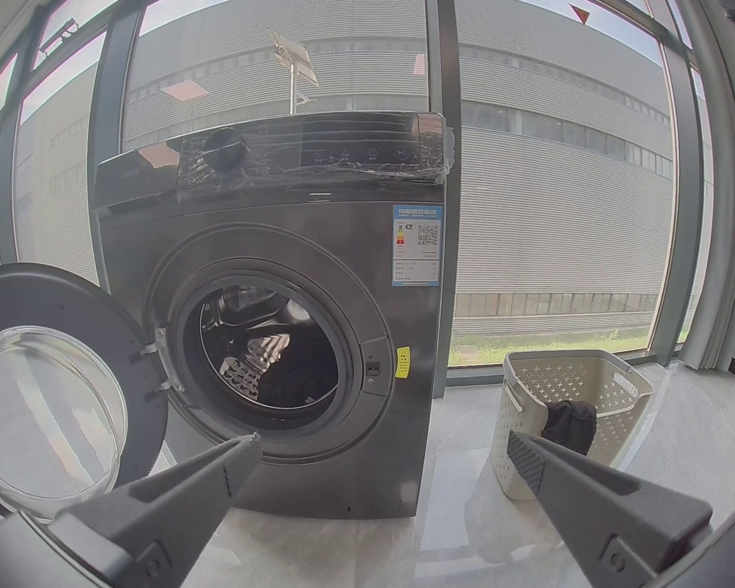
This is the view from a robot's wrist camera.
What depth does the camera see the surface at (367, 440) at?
44.8 cm
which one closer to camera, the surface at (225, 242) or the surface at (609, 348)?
The surface at (225, 242)
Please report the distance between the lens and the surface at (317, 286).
37.9 cm
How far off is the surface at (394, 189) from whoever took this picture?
33.1 cm
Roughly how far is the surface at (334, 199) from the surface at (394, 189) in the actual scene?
8.0 cm
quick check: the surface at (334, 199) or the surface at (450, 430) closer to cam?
The surface at (334, 199)
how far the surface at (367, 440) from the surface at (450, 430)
53.8 cm
